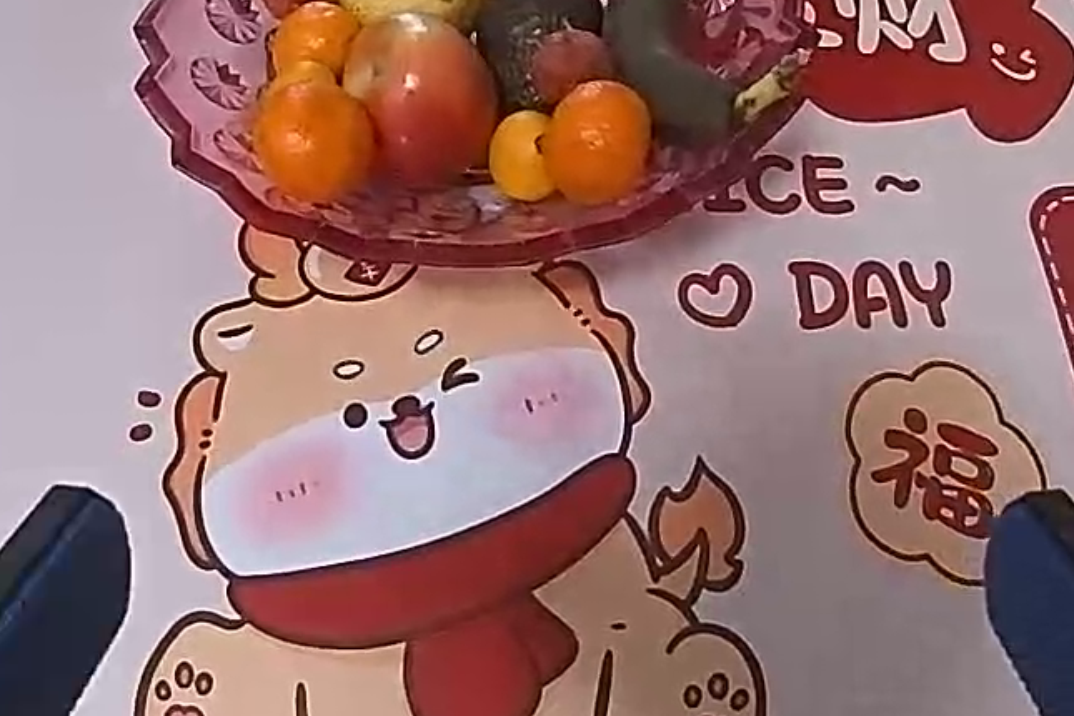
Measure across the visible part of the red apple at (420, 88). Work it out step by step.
Physical size ~ 6.9 cm
Edge pixels: (390, 17), (460, 179)
Size in pixels = sqrt((460 - 390)**2 + (179 - 17)**2) = 176 px
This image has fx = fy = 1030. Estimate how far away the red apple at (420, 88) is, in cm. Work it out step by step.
Distance = focal length * physical size / size in pixels = 1030 * 6.9 / 176 = 40.4 cm
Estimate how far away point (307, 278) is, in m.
0.40
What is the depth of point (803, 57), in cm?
35.6
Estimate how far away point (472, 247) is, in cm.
32.7
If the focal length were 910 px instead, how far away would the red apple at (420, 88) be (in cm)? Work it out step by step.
Distance = focal length * physical size / size in pixels = 910 * 6.9 / 176 = 35.7 cm
